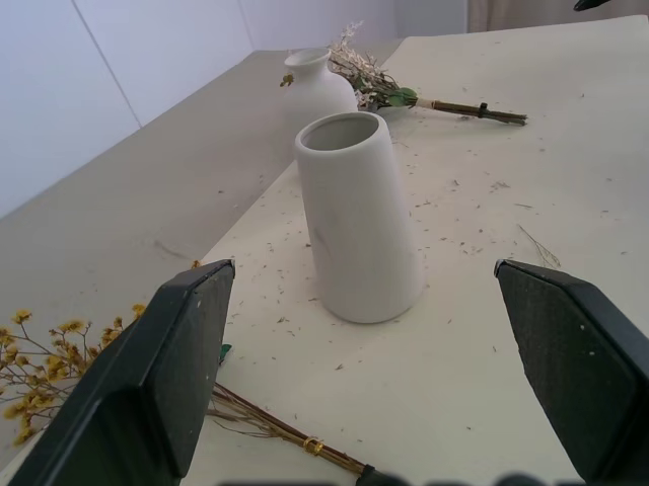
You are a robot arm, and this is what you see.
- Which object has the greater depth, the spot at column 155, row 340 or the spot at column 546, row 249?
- the spot at column 546, row 249
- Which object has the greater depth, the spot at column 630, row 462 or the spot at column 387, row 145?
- the spot at column 387, row 145
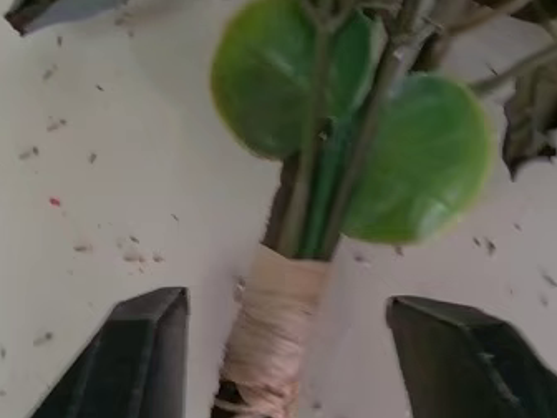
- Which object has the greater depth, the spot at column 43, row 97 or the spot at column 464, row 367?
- the spot at column 43, row 97
